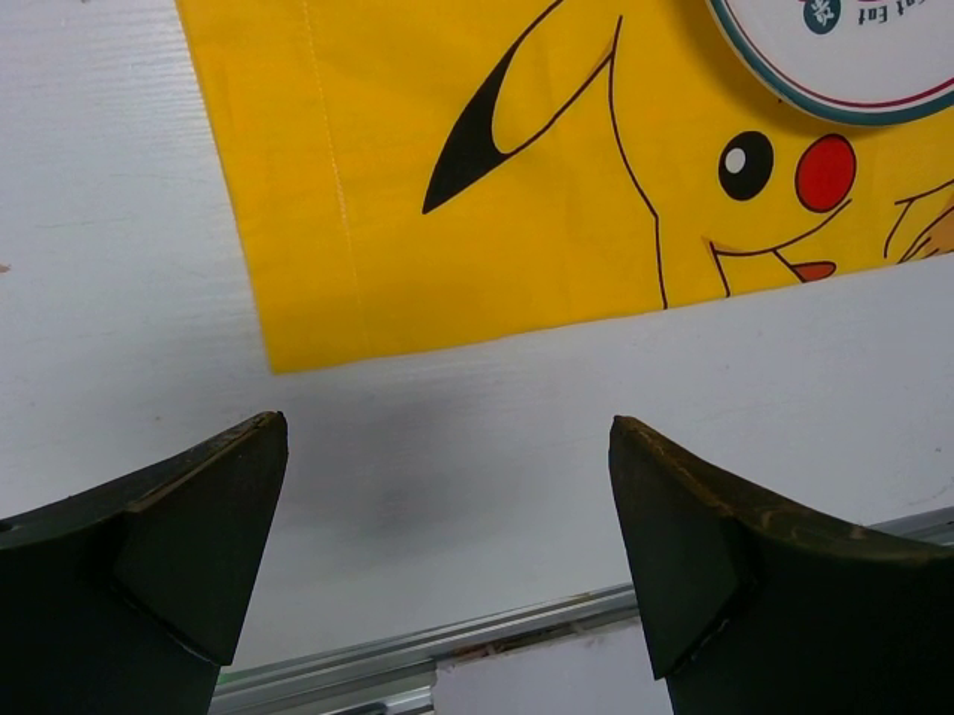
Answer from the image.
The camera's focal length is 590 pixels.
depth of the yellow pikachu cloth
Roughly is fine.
Around 24 cm.
